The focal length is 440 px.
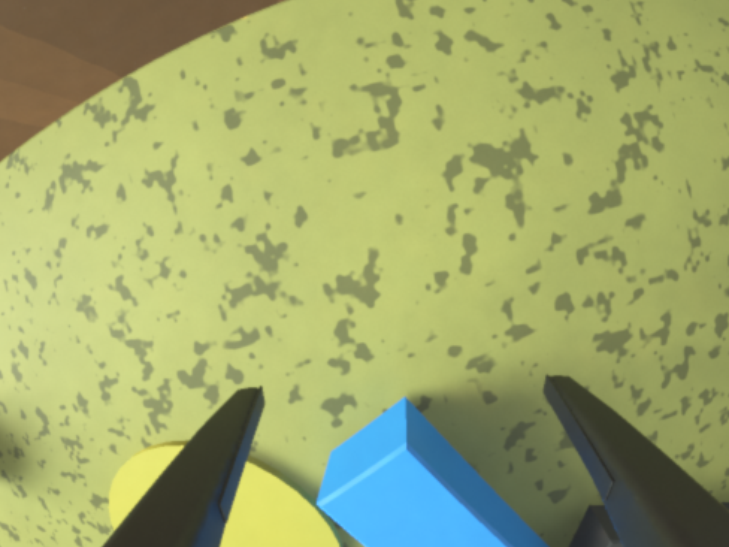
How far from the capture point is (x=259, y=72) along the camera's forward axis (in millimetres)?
121

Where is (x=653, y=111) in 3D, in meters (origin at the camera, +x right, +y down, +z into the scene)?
(0.091, -0.052, 0.113)

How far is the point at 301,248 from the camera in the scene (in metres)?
0.13

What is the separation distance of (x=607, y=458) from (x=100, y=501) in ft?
0.61

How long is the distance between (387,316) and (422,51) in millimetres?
78

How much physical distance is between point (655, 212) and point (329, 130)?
103 mm

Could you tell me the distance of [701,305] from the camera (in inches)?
4.71

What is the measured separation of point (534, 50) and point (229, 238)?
0.354 feet

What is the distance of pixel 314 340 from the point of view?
13.0 cm

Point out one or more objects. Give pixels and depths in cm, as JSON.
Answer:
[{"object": "coaster", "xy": [260, 544], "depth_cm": 13.8}, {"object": "block", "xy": [442, 526], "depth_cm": 10.3}]

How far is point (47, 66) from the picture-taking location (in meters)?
0.39

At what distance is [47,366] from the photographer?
140mm

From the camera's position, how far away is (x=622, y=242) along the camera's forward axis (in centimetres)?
12.0

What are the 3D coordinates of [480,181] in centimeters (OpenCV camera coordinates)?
(3.3, -2.6, 12.1)

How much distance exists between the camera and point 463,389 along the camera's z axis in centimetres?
12.9
